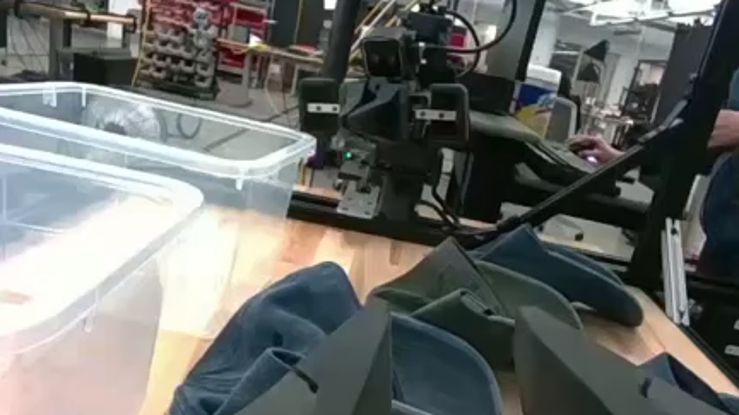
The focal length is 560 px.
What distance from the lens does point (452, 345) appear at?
372mm

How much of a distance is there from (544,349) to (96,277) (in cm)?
17.9

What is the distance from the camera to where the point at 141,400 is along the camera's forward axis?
31.7cm

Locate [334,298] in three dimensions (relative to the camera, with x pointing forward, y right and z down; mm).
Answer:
(409, -25, 67)

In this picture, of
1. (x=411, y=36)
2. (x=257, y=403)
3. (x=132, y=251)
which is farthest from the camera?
(x=411, y=36)

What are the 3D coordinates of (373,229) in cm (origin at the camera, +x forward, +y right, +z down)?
(72.3, 0.7, 3.0)

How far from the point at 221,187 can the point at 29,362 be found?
8.70 inches

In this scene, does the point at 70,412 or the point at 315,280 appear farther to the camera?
the point at 315,280

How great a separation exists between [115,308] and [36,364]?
5.1cm

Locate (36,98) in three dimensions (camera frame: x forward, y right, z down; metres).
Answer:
(0.515, -0.294, -0.096)

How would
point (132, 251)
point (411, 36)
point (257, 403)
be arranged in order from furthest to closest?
1. point (411, 36)
2. point (132, 251)
3. point (257, 403)

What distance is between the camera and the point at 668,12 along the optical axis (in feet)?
12.044

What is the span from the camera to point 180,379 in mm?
349

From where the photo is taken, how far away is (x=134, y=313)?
0.958 feet

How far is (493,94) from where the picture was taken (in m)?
1.079

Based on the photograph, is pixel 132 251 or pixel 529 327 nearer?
pixel 529 327

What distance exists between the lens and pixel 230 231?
436 millimetres

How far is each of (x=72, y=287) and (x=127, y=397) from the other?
13.3 centimetres

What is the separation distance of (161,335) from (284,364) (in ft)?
0.462

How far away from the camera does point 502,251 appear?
570mm

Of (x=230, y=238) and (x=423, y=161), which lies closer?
(x=230, y=238)

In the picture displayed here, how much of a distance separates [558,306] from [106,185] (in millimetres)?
364

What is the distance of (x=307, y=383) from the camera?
0.234ft
